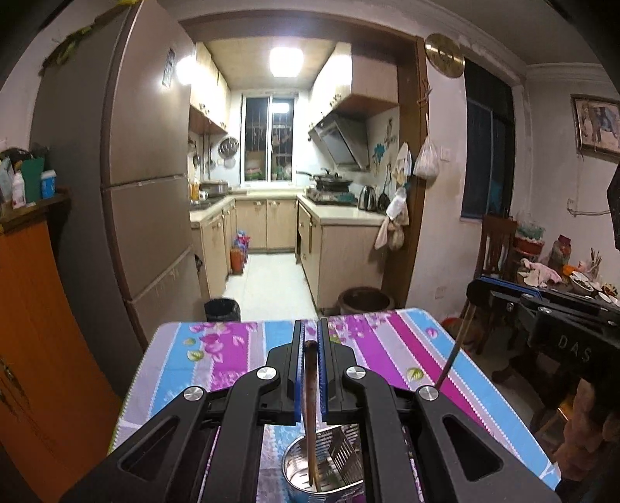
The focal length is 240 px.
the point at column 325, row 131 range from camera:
2.27 m
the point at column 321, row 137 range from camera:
2.50 m
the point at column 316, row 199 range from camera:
2.09 m
